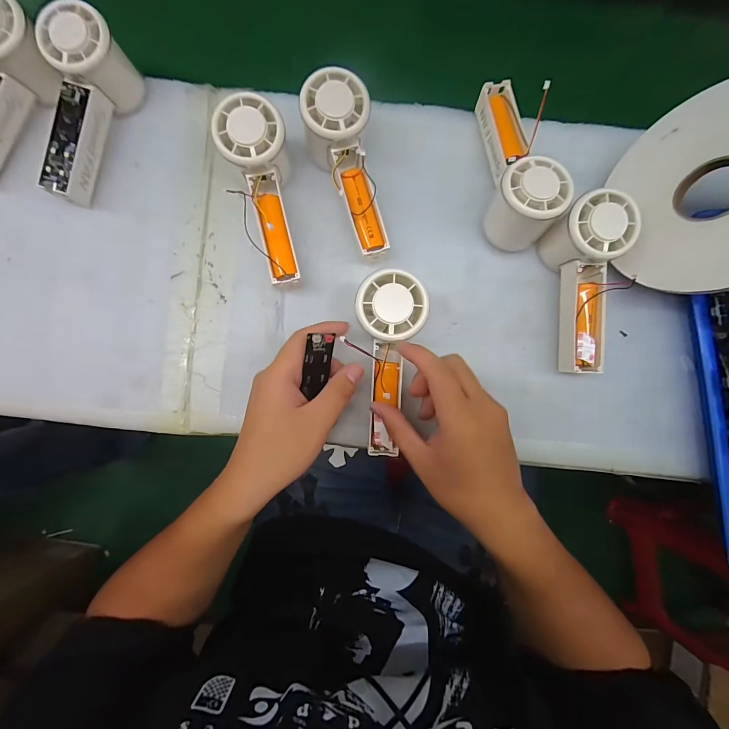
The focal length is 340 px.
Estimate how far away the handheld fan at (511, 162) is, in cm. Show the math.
Edge pixels: (507, 79), (518, 252)
Actual size ≈ 15.7 cm
Size in pixels = √((518 − 507)² + (252 − 79)²) = 173 px
Distance from the camera = focal length × actual size ÷ size in pixels = 340 × 15.7 ÷ 173 = 30.9 cm
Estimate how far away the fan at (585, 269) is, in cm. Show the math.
Edge pixels: (608, 189), (558, 371)
Actual size ≈ 17.1 cm
Size in pixels = √((608 − 558)² + (371 − 189)²) = 189 px
Distance from the camera = focal length × actual size ÷ size in pixels = 340 × 17.1 ÷ 189 = 30.8 cm
